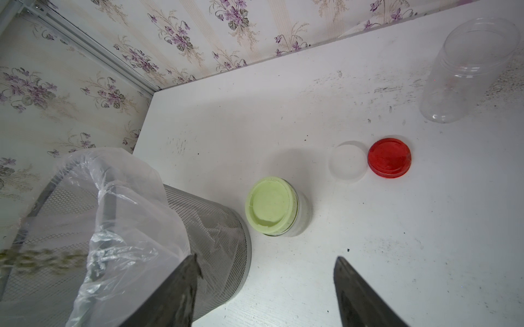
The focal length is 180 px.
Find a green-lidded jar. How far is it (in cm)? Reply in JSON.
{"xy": [271, 205], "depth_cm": 27.7}
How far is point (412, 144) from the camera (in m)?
0.308
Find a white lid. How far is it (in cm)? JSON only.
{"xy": [347, 162], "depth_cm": 34.2}
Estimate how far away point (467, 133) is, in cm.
28.1
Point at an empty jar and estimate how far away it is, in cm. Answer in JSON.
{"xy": [470, 65], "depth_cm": 21.1}
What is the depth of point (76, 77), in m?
0.612
